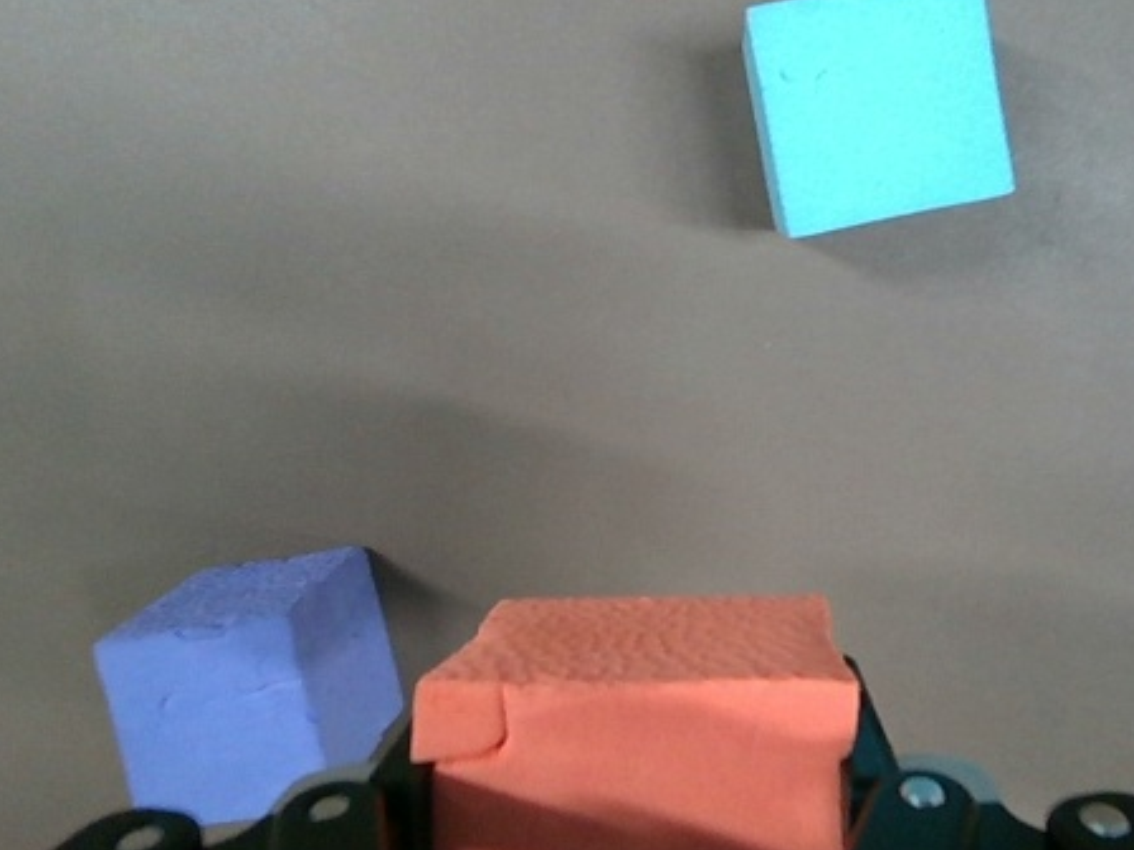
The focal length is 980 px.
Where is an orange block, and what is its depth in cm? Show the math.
Position in the image: (636, 752)
Endpoints: (436, 770), (841, 770)
Apparent span = 841 − 436 = 405 px
Real span ≈ 5.1 cm
Depth = focal length × real span ÷ apparent span = 980 × 5.1 ÷ 405 = 12.3 cm
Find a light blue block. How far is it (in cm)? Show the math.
Position in the image: (872, 77)
Endpoints: (758, 125), (996, 76)
Apparent span = √((996 − 758)² + (125 − 76)²) = 243 px
Real span ≈ 6.1 cm
Depth = focal length × real span ÷ apparent span = 980 × 6.1 ÷ 243 = 24.6 cm
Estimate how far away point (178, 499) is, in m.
0.326
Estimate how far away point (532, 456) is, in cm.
32.0
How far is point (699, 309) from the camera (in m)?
0.314
